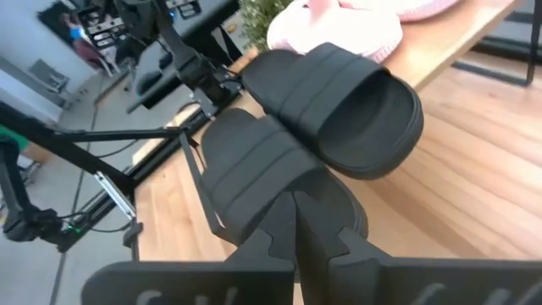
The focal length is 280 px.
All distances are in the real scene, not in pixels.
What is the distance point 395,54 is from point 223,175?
0.240 meters

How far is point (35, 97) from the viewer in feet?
16.299

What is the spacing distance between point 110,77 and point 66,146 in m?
5.749

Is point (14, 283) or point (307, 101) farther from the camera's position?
point (14, 283)

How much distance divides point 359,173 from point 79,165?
0.741 metres

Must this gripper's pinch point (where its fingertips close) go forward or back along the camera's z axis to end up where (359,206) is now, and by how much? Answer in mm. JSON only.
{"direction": "forward", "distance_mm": 100}

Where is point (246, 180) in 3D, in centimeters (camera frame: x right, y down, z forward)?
(-2.0, 2.2, 24.2)

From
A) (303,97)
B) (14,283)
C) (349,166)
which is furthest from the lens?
(14,283)

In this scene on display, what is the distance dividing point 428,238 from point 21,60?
6516mm

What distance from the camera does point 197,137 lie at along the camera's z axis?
76.8 centimetres

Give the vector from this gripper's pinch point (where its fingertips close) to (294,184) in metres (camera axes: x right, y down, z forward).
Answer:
(0.009, 0.006, 0.116)

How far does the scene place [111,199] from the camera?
2.609 ft

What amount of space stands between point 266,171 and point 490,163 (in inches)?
11.53

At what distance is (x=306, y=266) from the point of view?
0.265 ft

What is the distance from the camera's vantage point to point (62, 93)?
17.001 feet

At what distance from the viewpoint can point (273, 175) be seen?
0.761 ft

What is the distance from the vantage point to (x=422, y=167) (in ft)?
1.250

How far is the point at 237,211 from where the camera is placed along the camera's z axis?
23.4cm

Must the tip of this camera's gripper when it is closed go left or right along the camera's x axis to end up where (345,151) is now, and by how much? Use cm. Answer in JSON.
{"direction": "right", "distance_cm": 5.6}

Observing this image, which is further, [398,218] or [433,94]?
[433,94]

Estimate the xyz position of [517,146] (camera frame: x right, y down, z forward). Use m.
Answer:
(0.300, -0.010, 0.331)

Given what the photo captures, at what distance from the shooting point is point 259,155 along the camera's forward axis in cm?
24.7

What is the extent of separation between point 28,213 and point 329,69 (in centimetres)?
85.2

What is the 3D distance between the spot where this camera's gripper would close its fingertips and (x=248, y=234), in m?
0.131

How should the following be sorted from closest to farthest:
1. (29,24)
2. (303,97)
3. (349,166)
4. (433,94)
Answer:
(349,166) → (303,97) → (433,94) → (29,24)

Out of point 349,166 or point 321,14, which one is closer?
point 349,166

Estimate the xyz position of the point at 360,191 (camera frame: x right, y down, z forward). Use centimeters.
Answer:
(13.5, 5.6, 41.1)
